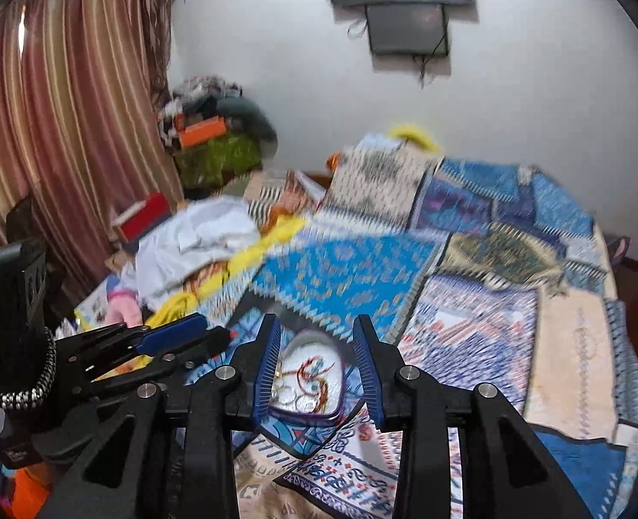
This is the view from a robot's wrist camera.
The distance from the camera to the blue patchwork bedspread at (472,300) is 304 mm.
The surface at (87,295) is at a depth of 1155 mm.
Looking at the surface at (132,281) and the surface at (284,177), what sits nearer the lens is the surface at (132,281).
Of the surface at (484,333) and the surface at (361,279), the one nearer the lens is the surface at (484,333).
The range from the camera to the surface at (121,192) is 1346 mm.
